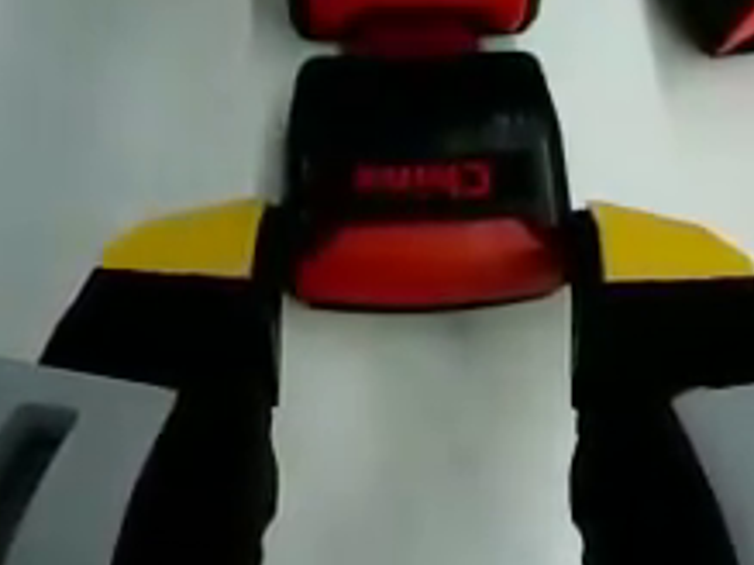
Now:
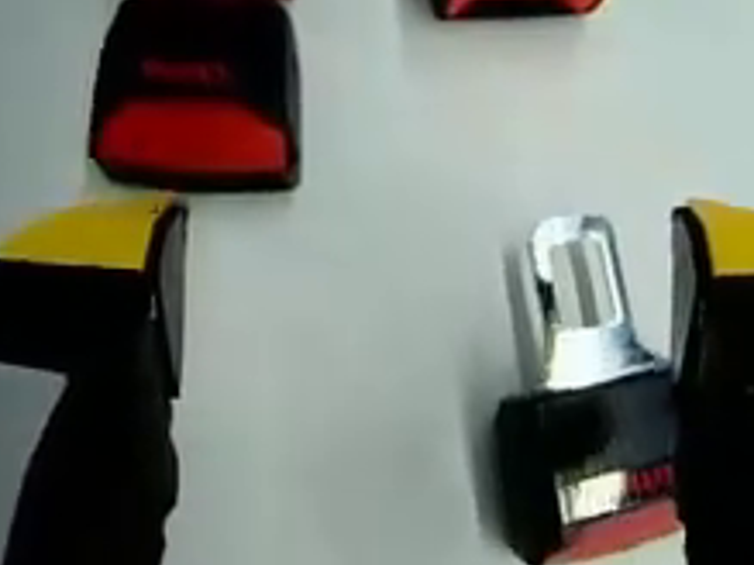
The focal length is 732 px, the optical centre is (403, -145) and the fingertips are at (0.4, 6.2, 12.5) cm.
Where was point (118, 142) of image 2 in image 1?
[332, 275]
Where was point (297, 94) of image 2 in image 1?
[560, 168]
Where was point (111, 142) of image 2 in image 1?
[333, 271]
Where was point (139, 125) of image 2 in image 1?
[372, 251]
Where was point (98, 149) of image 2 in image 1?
[309, 277]
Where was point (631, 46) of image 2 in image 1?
out of view
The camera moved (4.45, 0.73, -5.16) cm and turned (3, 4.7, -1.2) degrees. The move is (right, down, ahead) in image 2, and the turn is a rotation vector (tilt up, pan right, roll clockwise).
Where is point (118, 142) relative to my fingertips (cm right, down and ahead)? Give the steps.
Same point in image 1: (332, 275)
Lens distortion: significant, but it mostly cancels in the depth
Without the rotation = (332, 275) rotated by (-3, -4.7, 1.2) degrees = (258, 331)
Parallax in y = 331 - 142 = 189 px
Pixels from centre = 331 - (-145) = 476 px
Depth = (focal length × move down - pixels from centre × move ahead) / parallax = (732 × 0.73 - 476 × (-5.16)) / 189 = (534.36 - (-2456.16)) / 189 = 2990.52 / 189 = 15.8 cm
Right of the camera ≈ -6.9 cm
Down from the camera ≈ 7.0 cm
Offset = (right, down, depth) - fingertips = (-6.9, 7.0, 15.8) - (0.4, 6.2, 12.5) = (-7.3, 0.8, 3.3) cm
Would closing now pinch that exact spot? no
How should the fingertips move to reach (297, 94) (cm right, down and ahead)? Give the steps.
Same point in image 1: (560, 168)
Lens distortion: significant, but it mostly cancels in the depth
Without the rotation = (560, 168) rotated by (-3, -4.7, 1.2) degrees = (494, 212)
Parallax in x = 494 - 297 = 197 px
Pixels from centre = 494 - 403 = 91 px
Depth = (focal length × move right - pixels from centre × move ahead) / parallax = (732 × 4.45 - 91 × (-5.16)) / 197 = (3257.4 - (-469.56)) / 197 = 3726.96 / 197 = 18.9 cm
Right of the camera ≈ -2.8 cm
Down from the camera ≈ 6.5 cm
Offset = (right, down, depth) - fingertips = (-2.8, 6.5, 18.9) - (0.4, 6.2, 12.5) = (-3.2, 0.3, 6.4) cm
Would closing now pinch that exact spot? no
